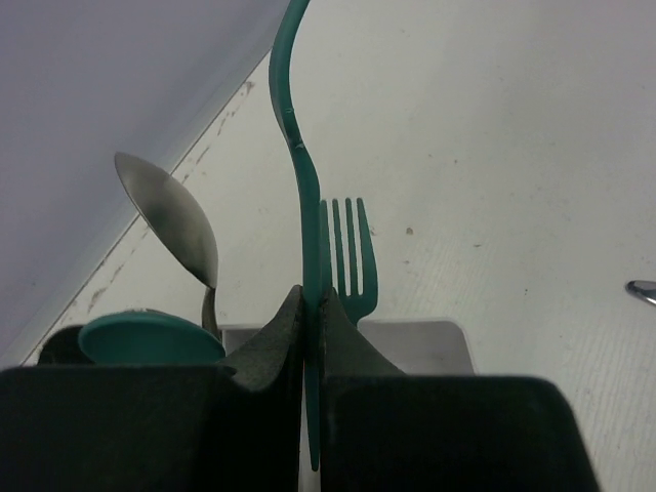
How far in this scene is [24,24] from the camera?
0.246 metres

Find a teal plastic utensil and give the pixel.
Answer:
[299, 154]

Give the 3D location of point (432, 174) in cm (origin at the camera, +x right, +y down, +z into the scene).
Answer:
(7.5, -5.7, 30.6)

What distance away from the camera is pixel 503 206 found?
0.285 metres

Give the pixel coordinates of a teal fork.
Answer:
(351, 261)

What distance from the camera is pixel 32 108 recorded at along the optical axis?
26.7cm

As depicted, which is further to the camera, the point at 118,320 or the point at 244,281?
the point at 244,281

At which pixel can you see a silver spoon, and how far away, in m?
[169, 217], 0.112 m

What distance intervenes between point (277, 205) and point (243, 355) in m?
0.233

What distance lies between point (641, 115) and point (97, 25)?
0.409 m

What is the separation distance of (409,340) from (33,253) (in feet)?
0.942

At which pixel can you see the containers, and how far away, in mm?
[420, 338], 250 mm

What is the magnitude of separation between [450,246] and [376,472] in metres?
0.260

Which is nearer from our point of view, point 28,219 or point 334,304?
point 334,304

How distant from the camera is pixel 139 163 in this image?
11.6cm

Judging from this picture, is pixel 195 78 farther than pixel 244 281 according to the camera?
Yes

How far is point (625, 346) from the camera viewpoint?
0.765 feet

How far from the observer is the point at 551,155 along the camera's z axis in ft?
0.978

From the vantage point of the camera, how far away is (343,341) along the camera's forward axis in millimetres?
99

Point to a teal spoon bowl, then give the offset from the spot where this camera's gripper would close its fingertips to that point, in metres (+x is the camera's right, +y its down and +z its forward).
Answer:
[149,338], offset (-0.045, 0.001, -0.034)

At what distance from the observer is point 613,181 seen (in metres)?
0.281

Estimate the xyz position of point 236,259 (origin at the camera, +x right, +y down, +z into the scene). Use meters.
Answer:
(-0.073, 0.008, 0.298)
